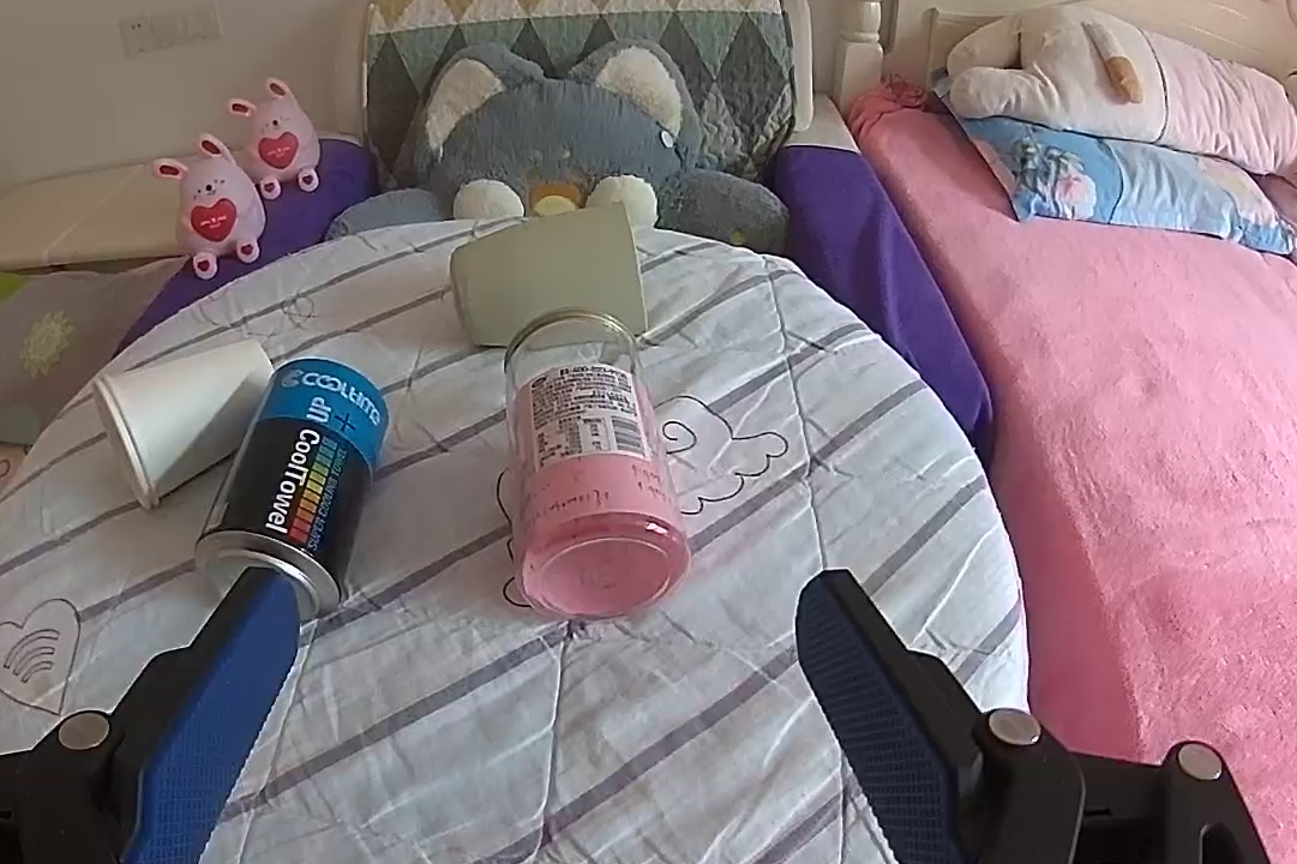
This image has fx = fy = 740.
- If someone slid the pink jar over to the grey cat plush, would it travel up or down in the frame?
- Up
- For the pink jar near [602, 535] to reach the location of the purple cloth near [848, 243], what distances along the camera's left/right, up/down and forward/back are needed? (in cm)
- Right: 32.7 cm / up: 21.9 cm / forward: 52.8 cm
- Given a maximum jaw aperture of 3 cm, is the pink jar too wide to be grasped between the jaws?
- Yes
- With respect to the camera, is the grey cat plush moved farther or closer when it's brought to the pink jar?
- Closer
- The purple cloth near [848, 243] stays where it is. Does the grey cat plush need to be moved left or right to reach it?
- Right
